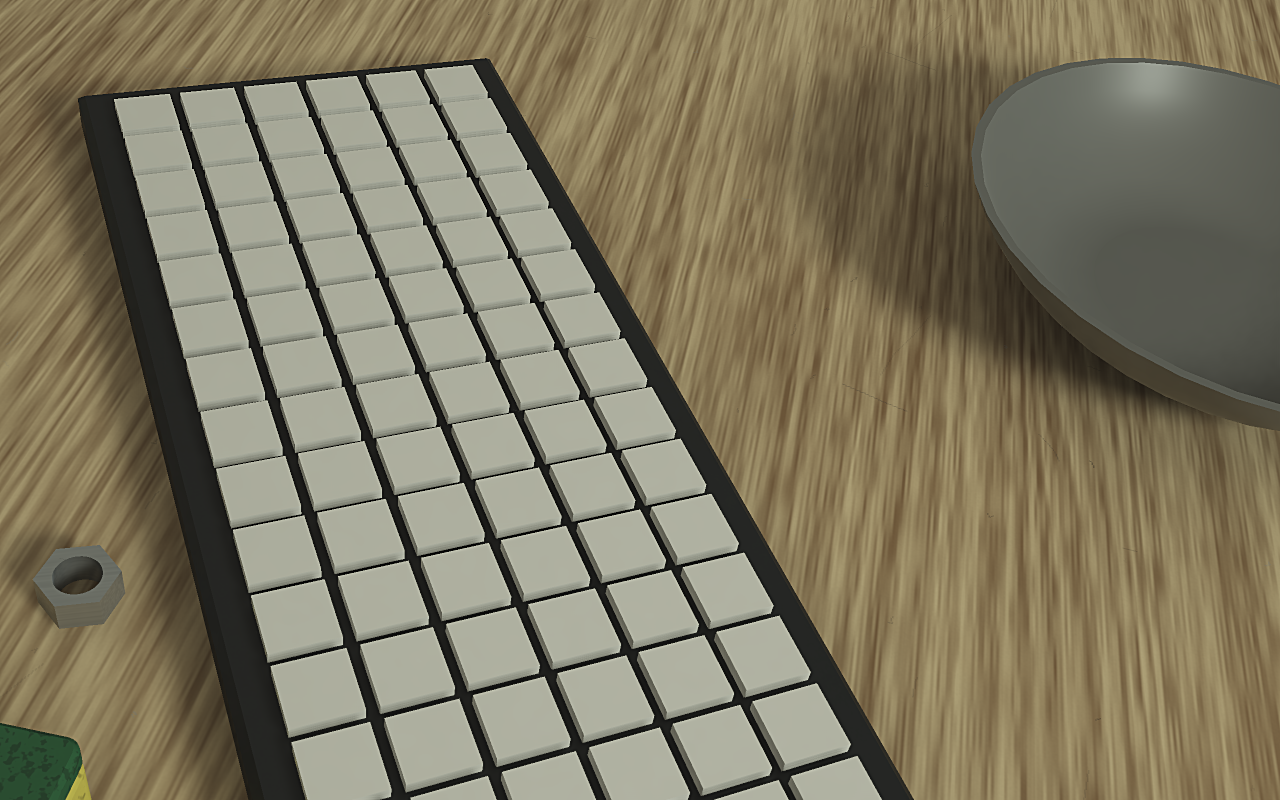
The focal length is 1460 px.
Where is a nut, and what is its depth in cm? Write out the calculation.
Position in the image: (71, 571)
Edges: (74, 547), (83, 625)
Size in the image = √((83 − 74)² + (625 − 547)²) = 79 px
Real size ≈ 1.8 cm
Distance = focal length × real size / size in the image = 1460 × 1.8 / 79 = 33.3 cm
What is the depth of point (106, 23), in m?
0.490
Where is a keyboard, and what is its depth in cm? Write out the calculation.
Position in the image: (445, 464)
Edges: (181, 526), (685, 401)
Size in the image = √((685 − 181)² + (526 − 401)²) = 519 px
Real size ≈ 12.9 cm
Distance = focal length × real size / size in the image = 1460 × 12.9 / 519 = 36.3 cm
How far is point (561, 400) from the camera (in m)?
0.375
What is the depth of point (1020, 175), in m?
0.472
